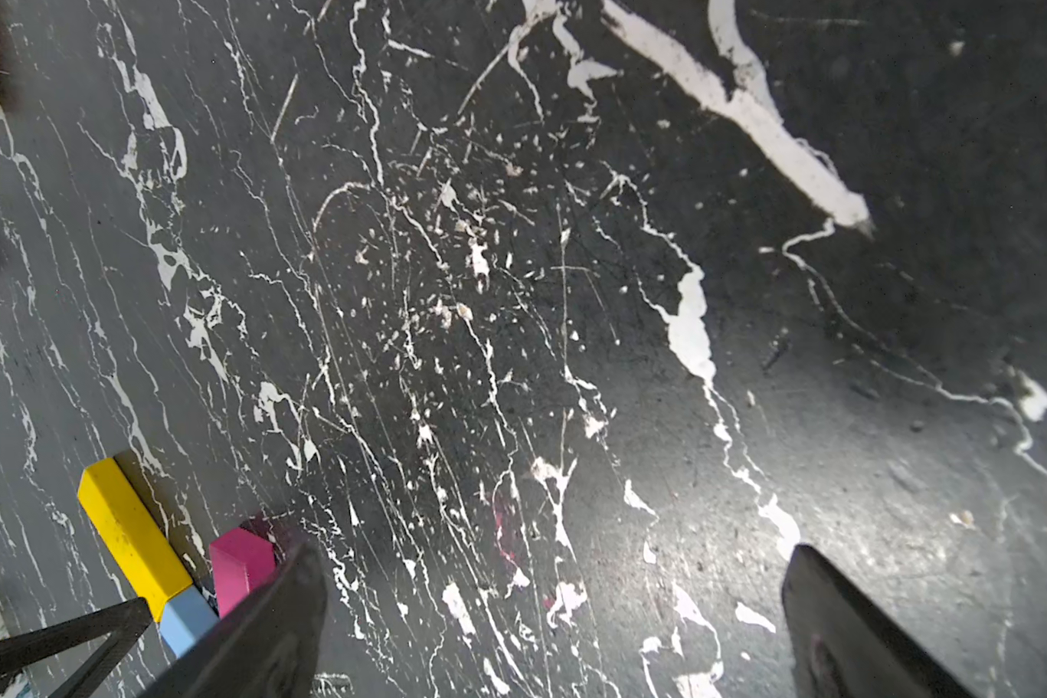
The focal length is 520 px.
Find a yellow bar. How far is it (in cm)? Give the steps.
Pixel: (142, 552)
Endpoints: (88, 468), (171, 597)
Size in the image = √((171 − 88)² + (597 − 468)²) = 153 px
Actual size ≈ 8.7 cm
Distance = focal length × actual size / size in the image = 520 × 8.7 / 153 = 29.6 cm
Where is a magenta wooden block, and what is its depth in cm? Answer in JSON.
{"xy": [243, 565], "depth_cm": 23.6}
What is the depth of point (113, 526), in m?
0.29
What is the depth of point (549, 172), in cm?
14.9
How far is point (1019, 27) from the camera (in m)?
0.10
